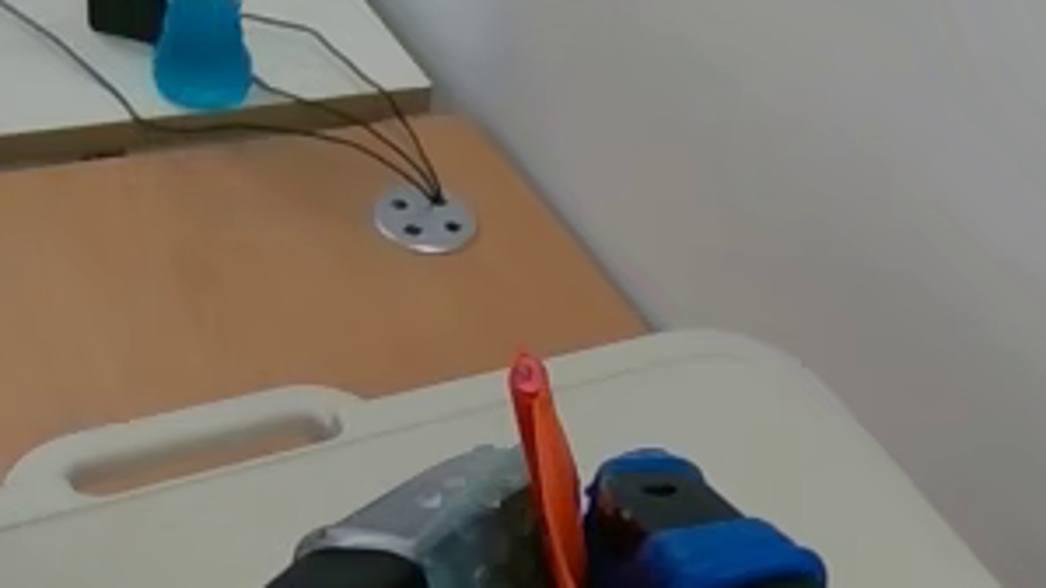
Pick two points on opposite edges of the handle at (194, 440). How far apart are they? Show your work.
True span ≈ 13.0 cm
Edges: (7, 483), (362, 403)
Span in the image = √((362 − 7)² + (483 − 403)²) = 364 px
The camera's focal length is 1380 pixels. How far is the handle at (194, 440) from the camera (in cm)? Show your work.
Depth = focal length × true span ÷ span in the image = 1380 × 13.0 ÷ 364 = 49.3 cm
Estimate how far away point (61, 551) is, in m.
0.459
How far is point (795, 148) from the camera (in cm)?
80.1
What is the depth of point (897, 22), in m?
0.716
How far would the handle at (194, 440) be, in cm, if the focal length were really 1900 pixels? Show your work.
Depth = focal length × true span ÷ span in the image = 1900 × 13.0 ÷ 364 = 67.9 cm
